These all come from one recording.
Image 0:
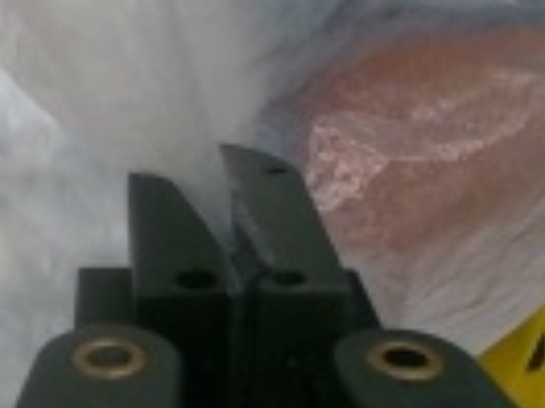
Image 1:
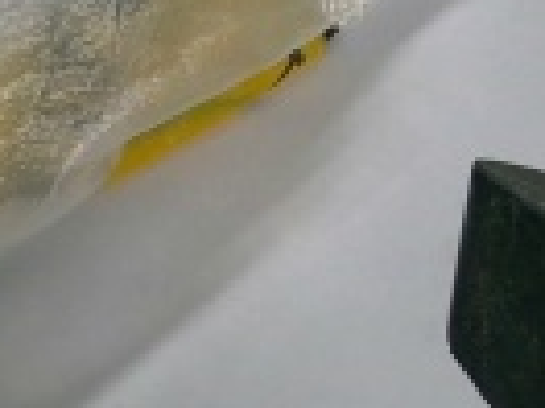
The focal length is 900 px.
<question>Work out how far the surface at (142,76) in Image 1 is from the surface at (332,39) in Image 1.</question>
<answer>About 82 mm</answer>
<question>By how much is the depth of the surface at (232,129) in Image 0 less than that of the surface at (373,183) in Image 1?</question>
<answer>60 mm</answer>
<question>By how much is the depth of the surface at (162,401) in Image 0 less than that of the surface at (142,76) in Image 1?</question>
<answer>77 mm</answer>
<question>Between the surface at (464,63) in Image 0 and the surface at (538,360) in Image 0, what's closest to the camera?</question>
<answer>The surface at (464,63) in Image 0</answer>
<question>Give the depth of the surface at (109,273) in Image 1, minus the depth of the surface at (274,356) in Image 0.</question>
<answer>86 mm</answer>
